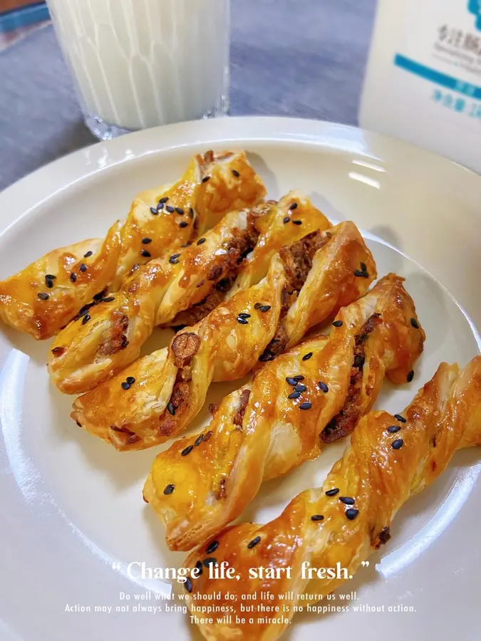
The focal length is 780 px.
Measured along its longest side, the twisted pastry stick @ [226, 342] is about 4.4 inches.
The distance between the lens and the twisted pastry stick @ [226, 342] is 10.4 inches.
